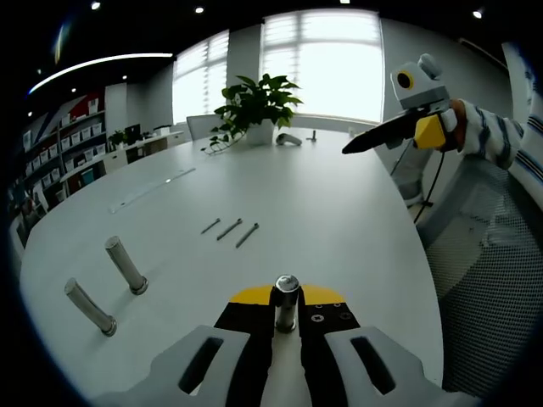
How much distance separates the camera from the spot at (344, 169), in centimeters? About 50.4 centimeters.
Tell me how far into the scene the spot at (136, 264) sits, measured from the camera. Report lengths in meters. Looks like 0.162 meters.
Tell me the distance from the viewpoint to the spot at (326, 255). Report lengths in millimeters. About 201 millimeters.
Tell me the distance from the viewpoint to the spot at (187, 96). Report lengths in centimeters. Approximately 285.8 centimeters.
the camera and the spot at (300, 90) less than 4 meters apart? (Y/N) Y
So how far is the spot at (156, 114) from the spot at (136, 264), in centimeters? I get 522.2 centimeters.
